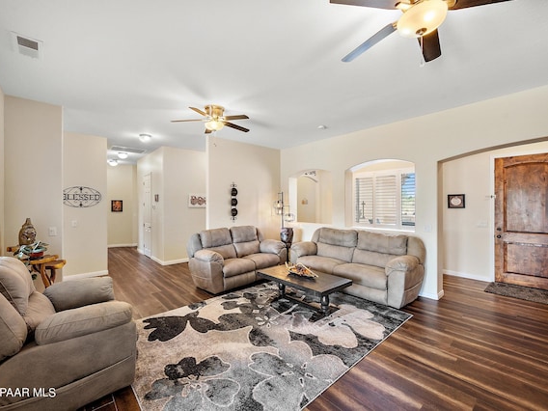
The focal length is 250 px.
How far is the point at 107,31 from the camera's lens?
6.72 ft

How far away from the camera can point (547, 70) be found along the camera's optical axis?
2738 mm

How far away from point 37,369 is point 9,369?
14cm

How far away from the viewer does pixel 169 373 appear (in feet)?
7.04

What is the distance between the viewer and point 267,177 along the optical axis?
21.0 ft

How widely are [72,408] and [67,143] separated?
197 inches

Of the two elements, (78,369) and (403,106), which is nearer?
(78,369)

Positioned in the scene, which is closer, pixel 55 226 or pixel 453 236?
pixel 55 226

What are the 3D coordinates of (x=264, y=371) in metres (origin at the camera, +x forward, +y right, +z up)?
(2.18, -0.08, -1.47)

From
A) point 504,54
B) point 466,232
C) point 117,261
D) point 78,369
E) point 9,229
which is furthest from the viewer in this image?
point 117,261

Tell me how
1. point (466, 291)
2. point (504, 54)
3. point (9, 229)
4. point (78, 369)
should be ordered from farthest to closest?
point (466, 291)
point (9, 229)
point (504, 54)
point (78, 369)

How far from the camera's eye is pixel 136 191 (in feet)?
28.5

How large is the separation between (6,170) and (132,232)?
610 centimetres

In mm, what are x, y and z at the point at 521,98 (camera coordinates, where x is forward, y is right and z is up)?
(3214, 3138, 1354)

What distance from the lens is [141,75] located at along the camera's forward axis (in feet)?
8.97

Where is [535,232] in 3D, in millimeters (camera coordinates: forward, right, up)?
(4411, 4553, -480)

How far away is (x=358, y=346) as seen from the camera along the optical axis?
261cm

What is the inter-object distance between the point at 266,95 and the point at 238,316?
2.96 m

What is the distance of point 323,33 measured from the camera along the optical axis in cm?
212

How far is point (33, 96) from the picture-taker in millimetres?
3250

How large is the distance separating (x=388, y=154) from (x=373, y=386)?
364cm

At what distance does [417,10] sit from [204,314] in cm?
369
